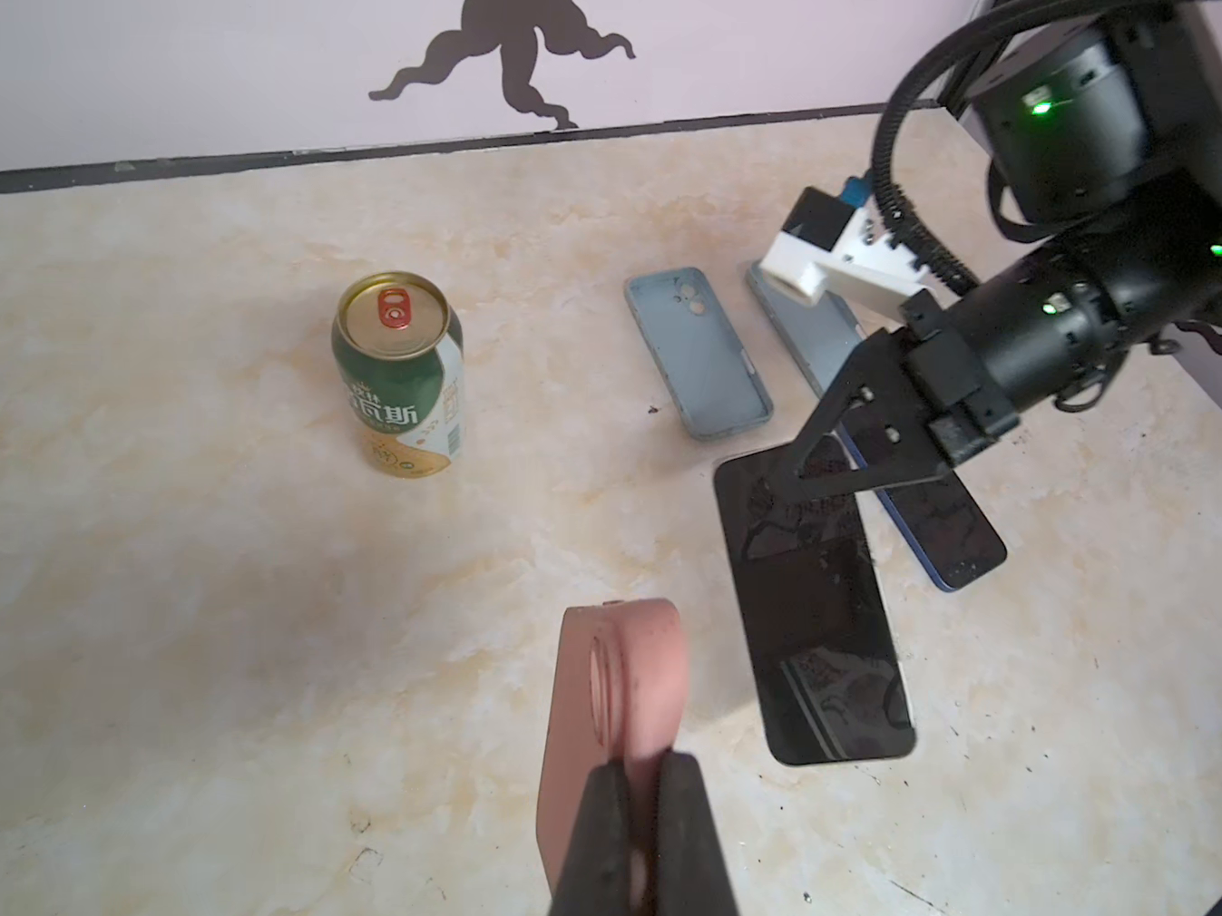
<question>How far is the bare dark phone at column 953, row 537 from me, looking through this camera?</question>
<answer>45.2 centimetres</answer>
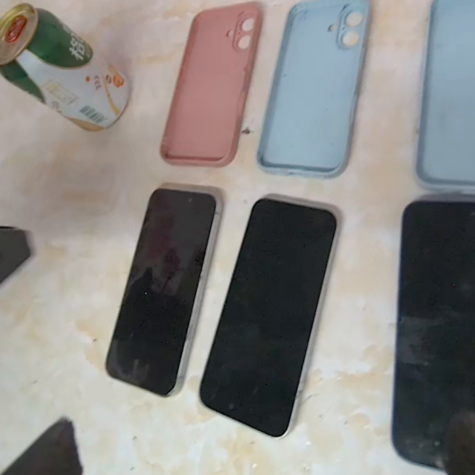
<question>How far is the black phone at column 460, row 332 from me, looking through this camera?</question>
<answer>27.1 centimetres</answer>
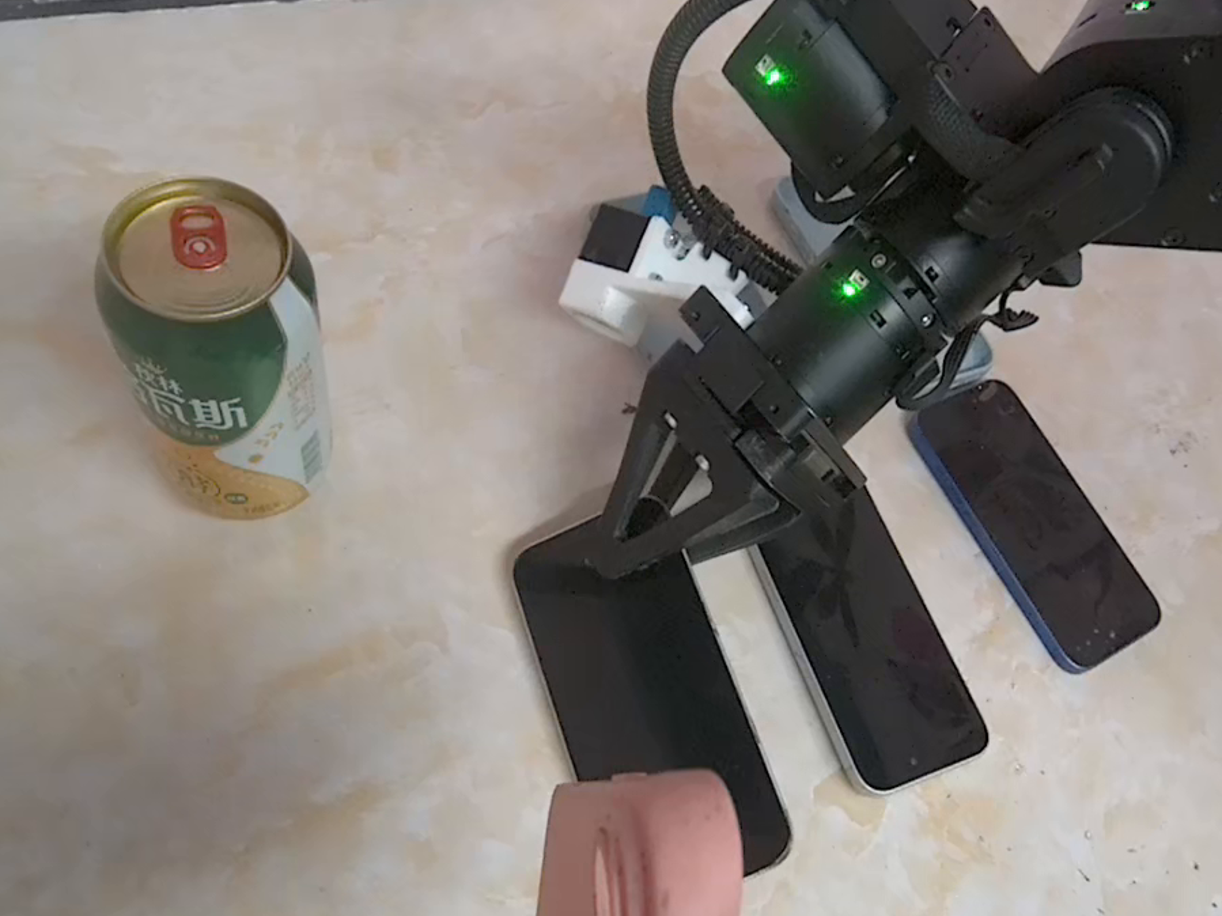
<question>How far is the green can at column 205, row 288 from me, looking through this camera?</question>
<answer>28.0 centimetres</answer>
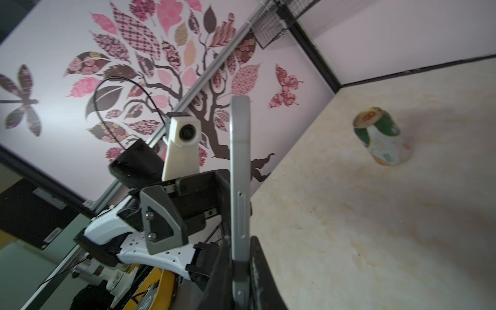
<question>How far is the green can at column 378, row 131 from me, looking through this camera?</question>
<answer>33.3 centimetres</answer>
